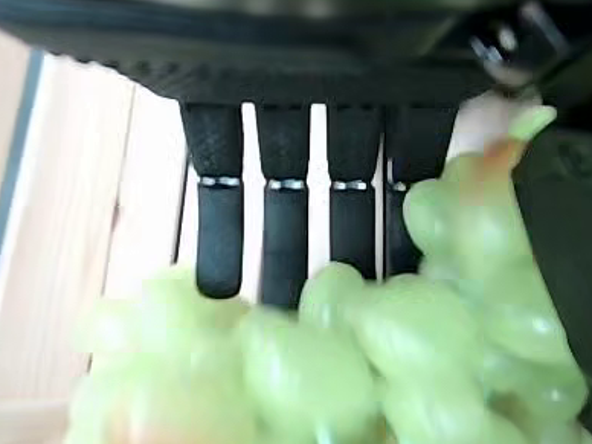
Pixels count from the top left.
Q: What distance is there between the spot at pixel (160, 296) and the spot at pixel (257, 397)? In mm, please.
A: The actual distance between the spot at pixel (160, 296) and the spot at pixel (257, 397) is close to 39 millimeters.
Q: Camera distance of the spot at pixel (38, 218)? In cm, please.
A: The camera is separated from the spot at pixel (38, 218) by 28.1 centimeters.
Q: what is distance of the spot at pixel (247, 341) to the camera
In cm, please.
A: In this image, the depth of the spot at pixel (247, 341) is roughly 9.9 centimeters.
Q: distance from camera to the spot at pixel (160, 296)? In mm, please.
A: The z-distance from the camera to the spot at pixel (160, 296) is 116 millimeters.
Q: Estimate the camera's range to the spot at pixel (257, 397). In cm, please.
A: The spot at pixel (257, 397) is at a depth of 9.2 centimeters.
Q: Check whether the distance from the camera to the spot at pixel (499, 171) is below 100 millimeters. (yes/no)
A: Yes.
